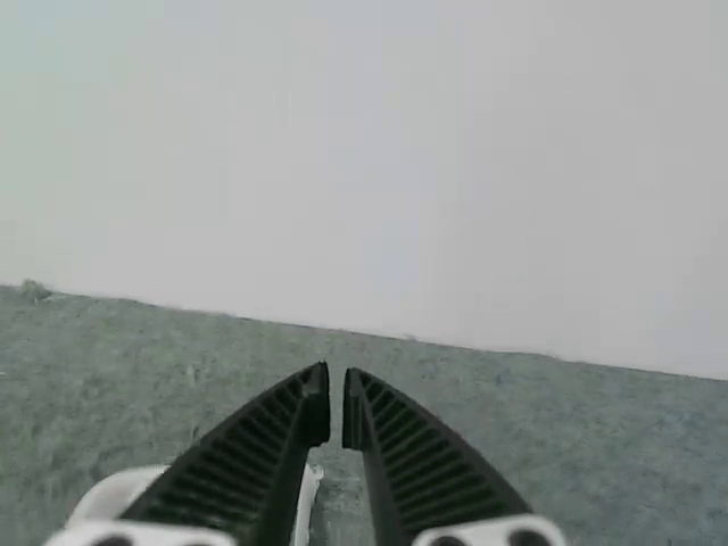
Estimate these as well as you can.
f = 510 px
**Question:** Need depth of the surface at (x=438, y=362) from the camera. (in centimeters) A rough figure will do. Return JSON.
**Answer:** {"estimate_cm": 44}

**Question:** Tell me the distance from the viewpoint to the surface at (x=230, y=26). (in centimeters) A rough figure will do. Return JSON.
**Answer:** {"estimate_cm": 40}

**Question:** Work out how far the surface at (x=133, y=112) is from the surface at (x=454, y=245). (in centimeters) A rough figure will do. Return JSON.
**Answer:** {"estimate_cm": 30}

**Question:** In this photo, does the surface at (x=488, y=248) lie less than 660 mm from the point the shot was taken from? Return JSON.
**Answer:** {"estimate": true}

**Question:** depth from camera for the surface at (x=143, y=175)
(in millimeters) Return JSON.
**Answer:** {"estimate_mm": 461}

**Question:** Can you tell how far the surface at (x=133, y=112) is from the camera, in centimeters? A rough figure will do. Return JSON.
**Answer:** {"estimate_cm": 44}

